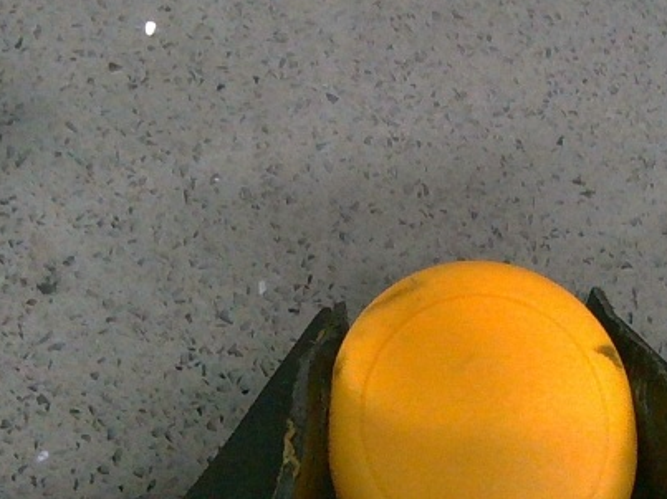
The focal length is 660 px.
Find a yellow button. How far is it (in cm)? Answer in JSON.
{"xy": [484, 435], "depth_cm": 7.4}
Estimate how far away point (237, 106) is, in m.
0.189
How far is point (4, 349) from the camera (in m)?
0.154
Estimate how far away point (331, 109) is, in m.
0.193
